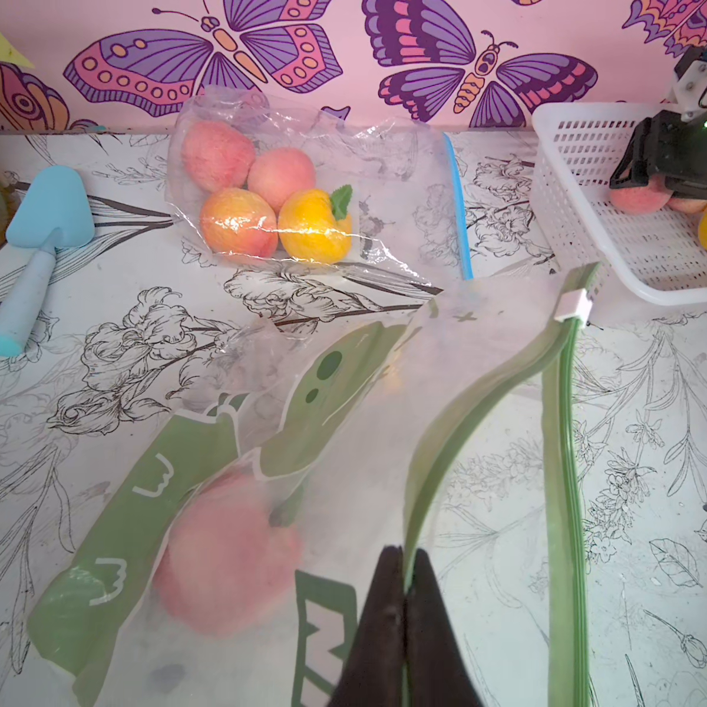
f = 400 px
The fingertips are 9.4 inches off the table.
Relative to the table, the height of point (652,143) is 4.6 inches.
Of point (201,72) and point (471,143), point (201,72) is higher.
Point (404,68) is 2.3 inches above the table.
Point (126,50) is 2.7 inches above the table.
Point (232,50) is 2.8 inches above the table.
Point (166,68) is 2.1 inches above the table.
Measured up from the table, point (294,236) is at 2.2 inches.
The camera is 13.6 inches above the table.
